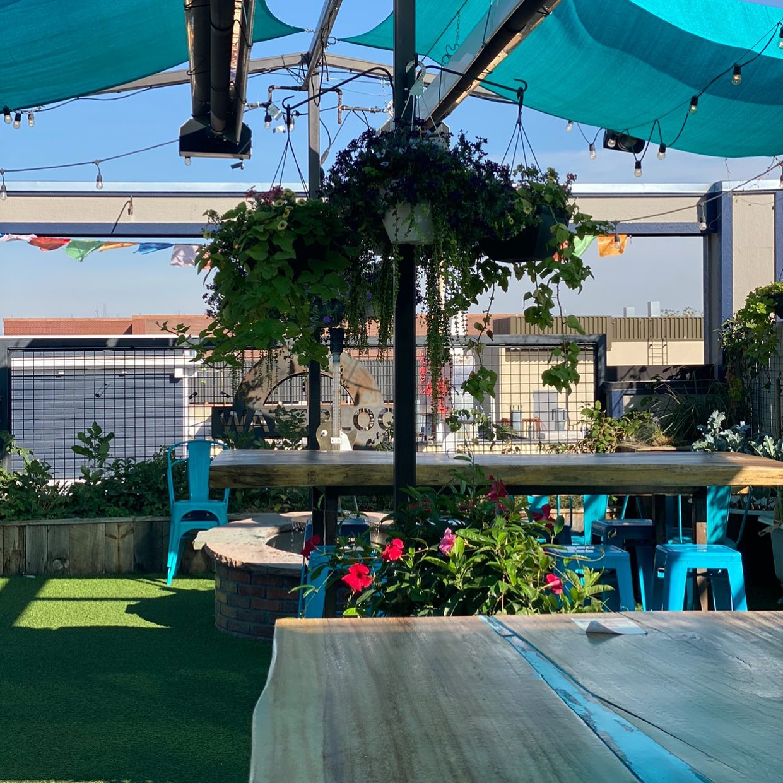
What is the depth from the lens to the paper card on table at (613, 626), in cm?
181.5
